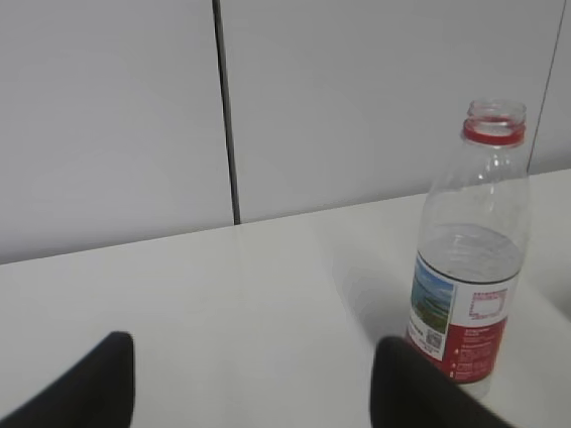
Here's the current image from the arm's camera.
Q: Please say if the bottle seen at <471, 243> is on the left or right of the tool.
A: right
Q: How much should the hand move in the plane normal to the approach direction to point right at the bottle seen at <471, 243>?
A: right 4.9 inches, then down 1.6 inches
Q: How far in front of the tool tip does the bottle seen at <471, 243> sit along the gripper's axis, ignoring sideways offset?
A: 6.5 inches
